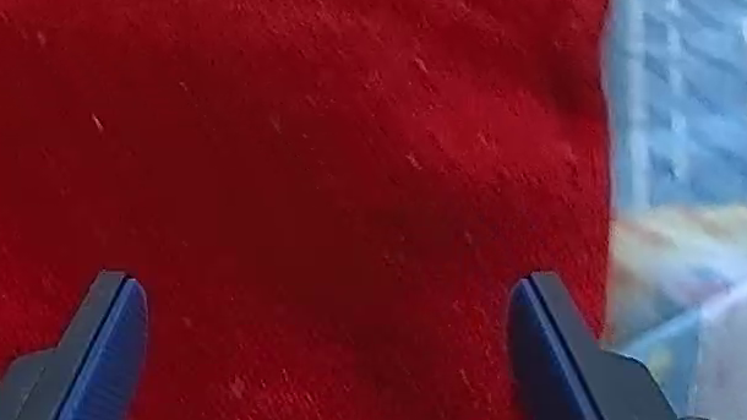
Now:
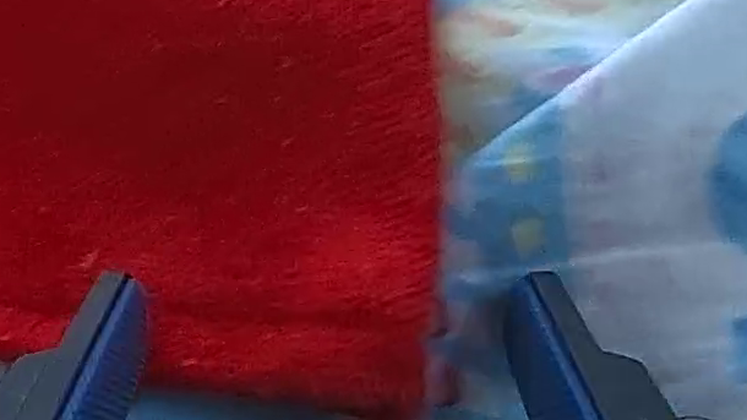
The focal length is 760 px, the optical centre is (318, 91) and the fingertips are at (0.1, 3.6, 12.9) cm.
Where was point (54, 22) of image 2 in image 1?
[224, 135]
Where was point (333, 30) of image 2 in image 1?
[520, 216]
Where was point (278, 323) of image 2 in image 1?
out of view
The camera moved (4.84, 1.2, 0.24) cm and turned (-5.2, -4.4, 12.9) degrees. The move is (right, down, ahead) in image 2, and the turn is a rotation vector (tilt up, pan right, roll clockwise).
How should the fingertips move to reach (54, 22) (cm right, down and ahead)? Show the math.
Match in image 1: (224, 135)
Lens distortion: small
Without the rotation = (224, 135) rotated by (5.2, 4.4, -12.9) degrees = (287, 80)
Disparity in x = 287 − 54 = 233 px
Pixels from centre = 287 − 318 = -31 px
Depth = (focal length × move right − pixels from centre × move ahead) ÷ disparity = (760 × 4.84 − (-31) × 0.24) ÷ 233 = (3678.4 − (-7.44)) ÷ 233 = 3685.84 ÷ 233 = 15.8 cm
Right of the camera ≈ -5.7 cm
Down from the camera ≈ -1.5 cm
From the fingertips = (right, down, depth) − fingertips = (-5.7, -1.5, 15.8) − (0.1, 3.6, 12.9) = (-5.8, -5.1, 2.9) cm
Would closing now pinch that exact spot? no
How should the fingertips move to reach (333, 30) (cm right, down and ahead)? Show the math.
Match in image 1: (520, 216)
Lens distortion: small
Without the rotation = (520, 216) rotated by (5.2, 4.4, -12.9) degrees = (597, 93)
Disparity in x = 597 − 333 = 264 px
Pixels from centre = 597 − 318 = 279 px
Depth = (focal length × move right − pixels from centre × move ahead) ÷ disparity = (760 × 4.84 − 279 × 0.24) ÷ 264 = (3678.4 − 66.96) ÷ 264 = 3611.44 ÷ 264 = 13.7 cm
Right of the camera = (x − centre x) × depth ÷ focal length = (333 − 318) × 13.7 ÷ 760 = 0.3 cm
Down from the camera = (y − centre y) × depth ÷ focal length = (30 − 91) × 13.7 ÷ 760 = -1.1 cm
From the fingertips = (right, down, depth) − fingertips = (0.3, -1.1, 13.7) − (0.1, 3.6, 12.9) = (0.2, -4.7, 0.8) cm
Would closing now pinch that exact spot? no
